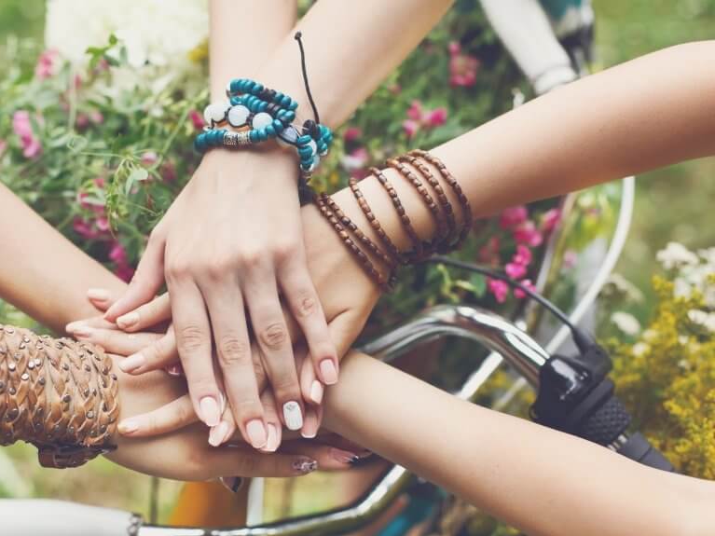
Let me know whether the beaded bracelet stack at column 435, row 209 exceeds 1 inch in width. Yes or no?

Yes

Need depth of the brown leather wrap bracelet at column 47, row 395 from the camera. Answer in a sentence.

The estimated depth of the brown leather wrap bracelet at column 47, row 395 from the camera is 29 inches.

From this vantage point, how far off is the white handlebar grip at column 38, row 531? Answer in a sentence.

The white handlebar grip at column 38, row 531 lies at roughly 33 inches from the camera.

